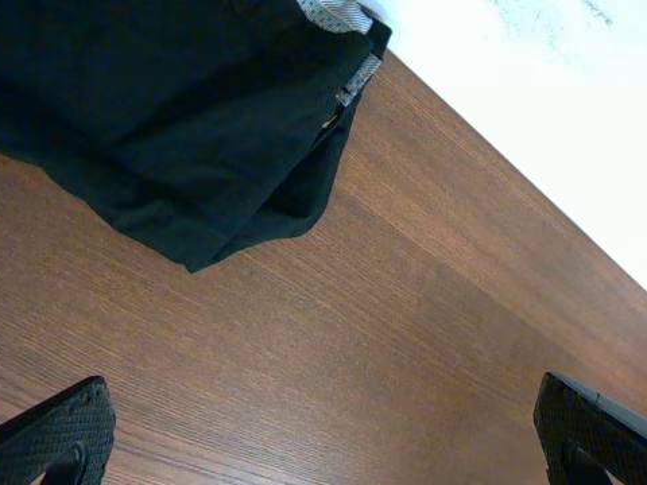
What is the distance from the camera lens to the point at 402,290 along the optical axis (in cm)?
43.6

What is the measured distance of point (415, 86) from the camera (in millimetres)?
447

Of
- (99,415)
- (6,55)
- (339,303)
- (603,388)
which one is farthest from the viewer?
(603,388)

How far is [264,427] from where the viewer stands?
372 millimetres

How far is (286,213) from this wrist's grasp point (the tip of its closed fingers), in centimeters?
25.3

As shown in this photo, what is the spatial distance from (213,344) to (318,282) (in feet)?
0.345

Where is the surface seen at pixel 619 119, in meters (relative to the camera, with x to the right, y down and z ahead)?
(0.260, -0.108, 0.378)

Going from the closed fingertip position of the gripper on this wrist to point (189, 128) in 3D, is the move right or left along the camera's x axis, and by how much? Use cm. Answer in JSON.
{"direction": "left", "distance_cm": 9.5}

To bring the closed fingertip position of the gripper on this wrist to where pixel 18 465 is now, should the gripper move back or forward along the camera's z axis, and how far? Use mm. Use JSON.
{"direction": "back", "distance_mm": 27}

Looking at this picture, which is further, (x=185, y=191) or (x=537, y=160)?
(x=537, y=160)

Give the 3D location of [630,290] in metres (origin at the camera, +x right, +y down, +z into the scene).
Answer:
(0.432, 0.067, 0.605)

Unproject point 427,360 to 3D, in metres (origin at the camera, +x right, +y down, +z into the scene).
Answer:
(0.108, 0.121, 0.448)

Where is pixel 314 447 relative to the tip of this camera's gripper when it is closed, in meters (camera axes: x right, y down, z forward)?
(-0.008, 0.151, 0.297)

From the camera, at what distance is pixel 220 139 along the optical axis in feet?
1.042

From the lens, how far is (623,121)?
380 mm

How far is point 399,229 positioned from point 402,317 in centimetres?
8.7

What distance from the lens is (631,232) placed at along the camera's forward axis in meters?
0.520

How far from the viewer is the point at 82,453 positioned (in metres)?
0.085

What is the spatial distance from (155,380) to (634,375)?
2.085 ft

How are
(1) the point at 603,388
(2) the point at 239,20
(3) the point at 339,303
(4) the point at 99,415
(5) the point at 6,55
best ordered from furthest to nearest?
(1) the point at 603,388, (3) the point at 339,303, (2) the point at 239,20, (5) the point at 6,55, (4) the point at 99,415

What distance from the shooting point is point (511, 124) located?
45.0 cm

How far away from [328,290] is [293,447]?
141 mm

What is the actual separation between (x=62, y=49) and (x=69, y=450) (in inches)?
11.42

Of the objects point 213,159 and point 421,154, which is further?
point 421,154

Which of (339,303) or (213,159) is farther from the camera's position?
(339,303)

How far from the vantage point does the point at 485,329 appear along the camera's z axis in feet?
1.590

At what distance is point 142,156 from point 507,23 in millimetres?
300
